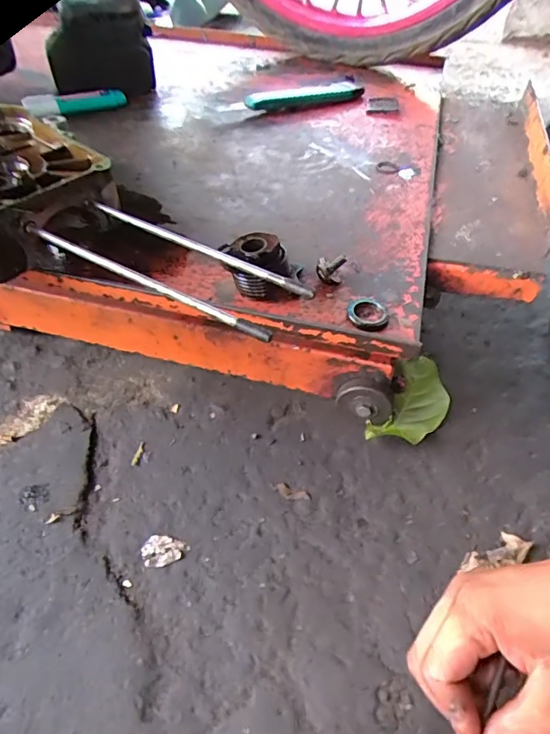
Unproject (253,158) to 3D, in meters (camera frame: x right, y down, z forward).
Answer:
(-0.020, -0.198, 0.460)

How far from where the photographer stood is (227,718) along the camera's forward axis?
30.9 centimetres

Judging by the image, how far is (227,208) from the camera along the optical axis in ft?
1.304

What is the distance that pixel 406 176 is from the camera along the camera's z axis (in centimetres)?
45.1

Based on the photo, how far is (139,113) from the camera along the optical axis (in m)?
0.520

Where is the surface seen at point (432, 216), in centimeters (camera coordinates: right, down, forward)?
(13.4, -12.8, 41.2)

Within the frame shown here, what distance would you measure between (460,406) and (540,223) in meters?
0.183

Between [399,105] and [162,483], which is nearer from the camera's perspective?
[162,483]

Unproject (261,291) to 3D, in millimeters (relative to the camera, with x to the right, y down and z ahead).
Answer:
(-9, -50, 319)

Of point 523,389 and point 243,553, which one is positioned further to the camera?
point 523,389

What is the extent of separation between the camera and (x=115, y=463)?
0.434m

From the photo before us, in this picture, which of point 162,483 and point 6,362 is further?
point 6,362

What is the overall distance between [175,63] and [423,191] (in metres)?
0.483

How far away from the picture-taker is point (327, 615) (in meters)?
0.350

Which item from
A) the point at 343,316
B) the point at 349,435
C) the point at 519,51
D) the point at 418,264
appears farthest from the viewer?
the point at 519,51

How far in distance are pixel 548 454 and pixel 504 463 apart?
41mm

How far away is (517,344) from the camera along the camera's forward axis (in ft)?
1.775

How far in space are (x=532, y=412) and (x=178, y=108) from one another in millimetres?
493

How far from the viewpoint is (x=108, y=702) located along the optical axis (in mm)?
313

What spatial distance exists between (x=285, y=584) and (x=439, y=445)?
0.194 m

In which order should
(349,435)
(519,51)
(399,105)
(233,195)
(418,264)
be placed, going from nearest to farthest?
1. (418,264)
2. (233,195)
3. (349,435)
4. (399,105)
5. (519,51)

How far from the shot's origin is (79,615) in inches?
13.68

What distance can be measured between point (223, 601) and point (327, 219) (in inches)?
12.10
